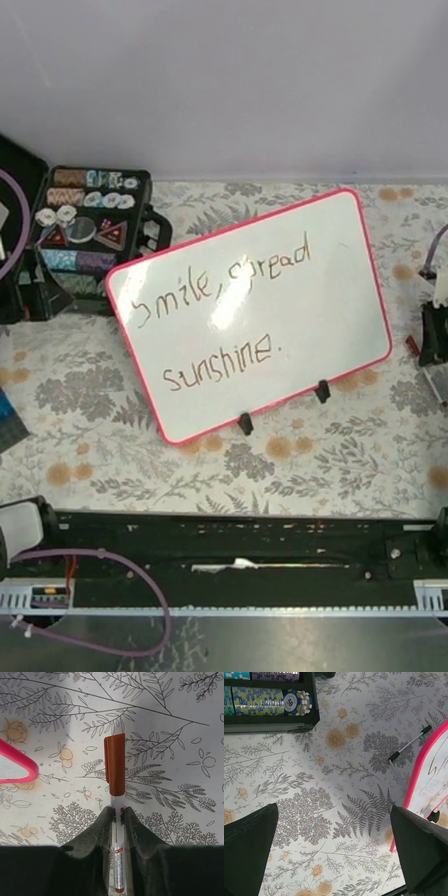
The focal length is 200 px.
**How far from the camera would you say the surface at (8, 751) is?
(1) 0.059 m (2) 0.171 m (3) 0.035 m (4) 0.100 m**
4

**How far from the camera would you say the marker located at (115, 761) is?
(1) 0.128 m (2) 0.090 m**
1

**How far from the camera would you say the surface at (175, 829) is?
(1) 0.559 m (2) 0.305 m (3) 1.025 m (4) 0.166 m**
4

**How far from the camera would you say the surface at (71, 737) is?
(1) 0.218 m (2) 0.154 m (3) 0.109 m**
2

**How far from the camera would you say the surface at (13, 840) is?
(1) 0.224 m (2) 0.157 m (3) 0.321 m**
1

